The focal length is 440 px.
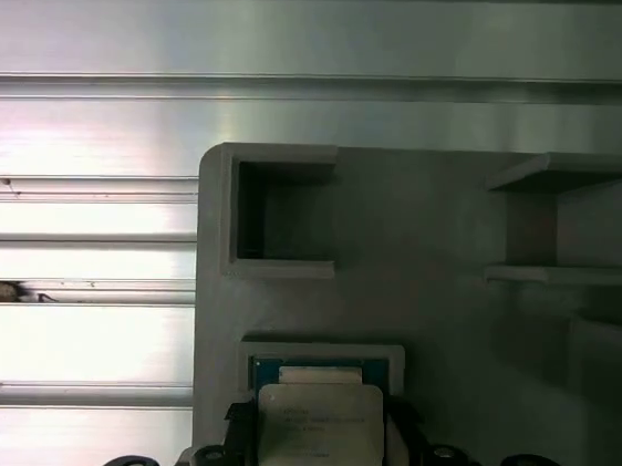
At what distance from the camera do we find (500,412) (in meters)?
0.164

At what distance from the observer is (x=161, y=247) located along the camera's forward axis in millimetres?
167

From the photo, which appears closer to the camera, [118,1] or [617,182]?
[617,182]

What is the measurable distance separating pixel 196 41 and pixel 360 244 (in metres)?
0.101

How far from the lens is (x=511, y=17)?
0.576ft

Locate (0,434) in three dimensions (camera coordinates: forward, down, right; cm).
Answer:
(16.1, 7.8, -12.1)

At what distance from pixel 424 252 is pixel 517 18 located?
10.0cm

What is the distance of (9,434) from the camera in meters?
0.161

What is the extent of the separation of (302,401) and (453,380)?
0.197 ft

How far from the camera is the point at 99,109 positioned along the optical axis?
168 mm

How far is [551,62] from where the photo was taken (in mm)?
176

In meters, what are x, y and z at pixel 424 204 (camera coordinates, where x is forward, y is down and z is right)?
(0.165, -0.011, 0.042)

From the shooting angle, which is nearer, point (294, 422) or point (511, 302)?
point (294, 422)

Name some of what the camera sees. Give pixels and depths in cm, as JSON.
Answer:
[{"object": "bare cpu", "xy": [319, 433], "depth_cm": 14.2}]

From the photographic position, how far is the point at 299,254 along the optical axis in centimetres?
16.3

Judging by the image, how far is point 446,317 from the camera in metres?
0.164

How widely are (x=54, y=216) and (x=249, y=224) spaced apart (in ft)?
0.272
